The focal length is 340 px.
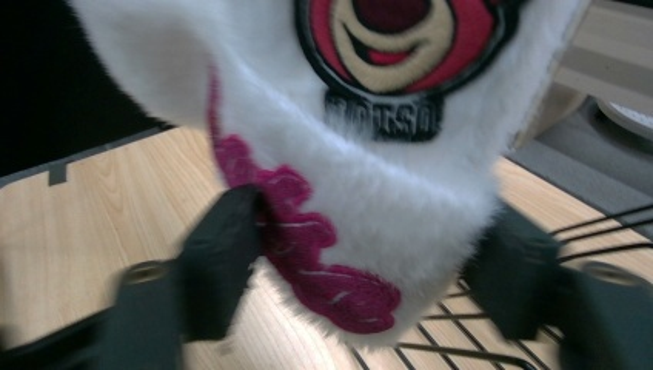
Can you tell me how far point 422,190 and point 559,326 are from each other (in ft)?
0.134

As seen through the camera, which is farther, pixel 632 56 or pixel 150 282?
pixel 632 56

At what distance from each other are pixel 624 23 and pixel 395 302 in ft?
4.455

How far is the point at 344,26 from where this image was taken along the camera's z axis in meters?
0.085

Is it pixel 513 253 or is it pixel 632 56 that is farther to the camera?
pixel 632 56

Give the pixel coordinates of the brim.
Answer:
(370, 222)

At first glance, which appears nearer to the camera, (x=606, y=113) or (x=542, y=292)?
(x=542, y=292)

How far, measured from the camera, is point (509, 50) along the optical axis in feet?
0.244

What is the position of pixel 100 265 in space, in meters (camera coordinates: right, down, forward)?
(-0.236, 0.085, 0.349)

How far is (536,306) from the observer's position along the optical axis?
69 millimetres

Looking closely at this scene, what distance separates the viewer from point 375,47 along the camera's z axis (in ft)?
0.278

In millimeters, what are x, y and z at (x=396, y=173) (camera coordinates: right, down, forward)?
(19, -3, 91)

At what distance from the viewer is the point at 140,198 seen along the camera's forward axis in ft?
1.376

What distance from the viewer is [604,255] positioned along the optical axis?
35.7cm

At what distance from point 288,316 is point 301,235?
0.748ft

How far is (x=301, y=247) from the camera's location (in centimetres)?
10.9

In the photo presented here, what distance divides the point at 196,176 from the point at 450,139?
0.416 meters

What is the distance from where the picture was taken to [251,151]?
0.105 metres
